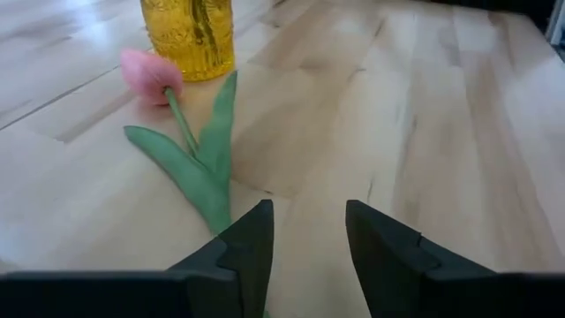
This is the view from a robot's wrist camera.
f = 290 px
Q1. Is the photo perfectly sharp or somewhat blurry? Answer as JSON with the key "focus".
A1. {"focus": "somewhat blurry"}

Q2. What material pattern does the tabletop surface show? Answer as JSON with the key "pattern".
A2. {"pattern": "wood grain"}

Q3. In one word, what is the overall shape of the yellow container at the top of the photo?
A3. Cylindrical

Q4. Gripper-frame vertical error to the pink tulip seen at x=151, y=75 (millimeters)?
A4. Roughly 45 mm up.

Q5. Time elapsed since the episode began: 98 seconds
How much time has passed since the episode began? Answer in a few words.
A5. 98 seconds

